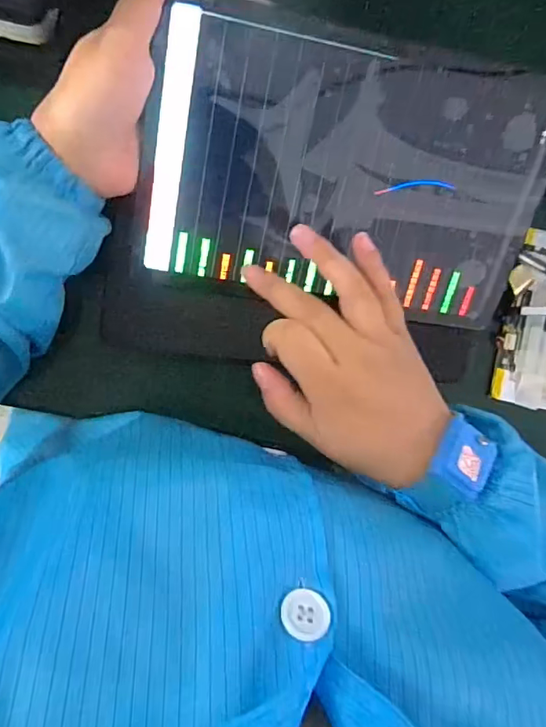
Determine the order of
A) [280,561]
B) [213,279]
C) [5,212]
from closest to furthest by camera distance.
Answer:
1. [5,212]
2. [280,561]
3. [213,279]

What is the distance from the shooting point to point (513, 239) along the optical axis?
0.328 metres

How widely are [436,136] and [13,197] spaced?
234 millimetres

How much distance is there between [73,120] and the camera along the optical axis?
234mm

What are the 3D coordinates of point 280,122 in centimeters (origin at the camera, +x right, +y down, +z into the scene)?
(0.4, -13.4, 27.5)

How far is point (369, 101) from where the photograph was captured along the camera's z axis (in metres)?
0.279

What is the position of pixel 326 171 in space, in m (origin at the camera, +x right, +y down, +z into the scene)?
(0.031, -0.112, 0.290)

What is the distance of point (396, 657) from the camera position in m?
0.222

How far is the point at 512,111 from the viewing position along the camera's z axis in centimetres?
29.2

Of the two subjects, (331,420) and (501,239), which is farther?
(501,239)

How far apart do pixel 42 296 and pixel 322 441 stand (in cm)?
16.9

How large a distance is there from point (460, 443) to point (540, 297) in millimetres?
172

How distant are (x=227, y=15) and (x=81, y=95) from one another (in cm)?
8.5

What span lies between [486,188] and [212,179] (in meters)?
0.167

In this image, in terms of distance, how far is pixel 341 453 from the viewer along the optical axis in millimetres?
273

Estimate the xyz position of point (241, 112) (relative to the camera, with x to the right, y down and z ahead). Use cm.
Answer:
(-1.8, -13.8, 26.9)

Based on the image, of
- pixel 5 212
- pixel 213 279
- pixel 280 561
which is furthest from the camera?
pixel 213 279

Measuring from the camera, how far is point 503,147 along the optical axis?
300 millimetres

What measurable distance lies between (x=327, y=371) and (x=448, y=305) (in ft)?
0.417

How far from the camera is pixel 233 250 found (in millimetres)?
300

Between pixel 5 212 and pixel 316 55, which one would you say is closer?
pixel 5 212

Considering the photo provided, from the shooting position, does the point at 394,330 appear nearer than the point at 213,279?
Yes

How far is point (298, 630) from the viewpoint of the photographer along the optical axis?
0.197m
